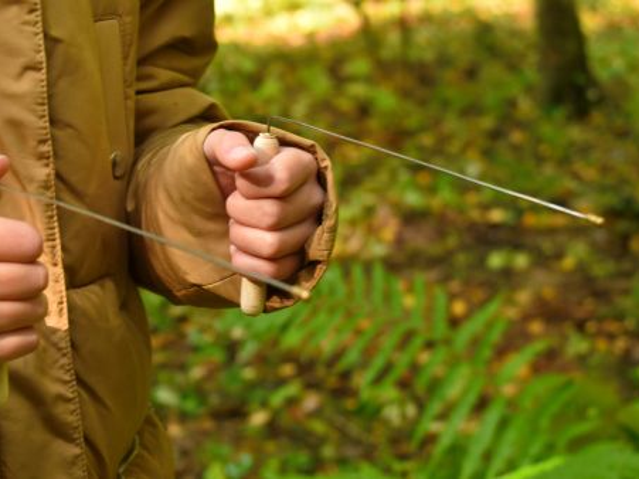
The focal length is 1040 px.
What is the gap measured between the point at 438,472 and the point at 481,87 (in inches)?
172

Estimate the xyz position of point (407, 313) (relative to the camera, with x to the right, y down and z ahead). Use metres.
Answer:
(0.26, 0.22, 3.09)

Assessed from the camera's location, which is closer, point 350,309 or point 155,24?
point 155,24

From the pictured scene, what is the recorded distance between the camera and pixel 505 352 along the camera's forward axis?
3.77m

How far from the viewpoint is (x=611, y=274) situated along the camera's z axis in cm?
426

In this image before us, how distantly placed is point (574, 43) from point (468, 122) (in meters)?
0.77

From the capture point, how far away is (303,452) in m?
3.44

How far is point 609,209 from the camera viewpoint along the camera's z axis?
15.5ft

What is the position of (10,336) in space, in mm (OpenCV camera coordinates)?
(-292, 92, 977)

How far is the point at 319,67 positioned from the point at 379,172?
1.87 m

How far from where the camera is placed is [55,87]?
51.6 inches

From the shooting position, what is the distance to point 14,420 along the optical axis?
4.14ft

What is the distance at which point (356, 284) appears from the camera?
2899mm

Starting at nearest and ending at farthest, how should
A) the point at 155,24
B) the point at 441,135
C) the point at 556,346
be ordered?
the point at 155,24 → the point at 556,346 → the point at 441,135

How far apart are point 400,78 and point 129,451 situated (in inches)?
218

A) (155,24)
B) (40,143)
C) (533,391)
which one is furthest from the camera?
(533,391)

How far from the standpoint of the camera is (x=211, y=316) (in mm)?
4371

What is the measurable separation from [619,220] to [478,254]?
0.67 meters

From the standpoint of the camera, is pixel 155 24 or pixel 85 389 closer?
pixel 85 389

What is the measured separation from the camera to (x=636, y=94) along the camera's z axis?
230 inches

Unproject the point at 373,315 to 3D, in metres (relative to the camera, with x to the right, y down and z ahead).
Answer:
(0.15, 0.21, 2.91)

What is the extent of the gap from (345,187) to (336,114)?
1183 mm

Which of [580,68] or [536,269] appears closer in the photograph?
[536,269]
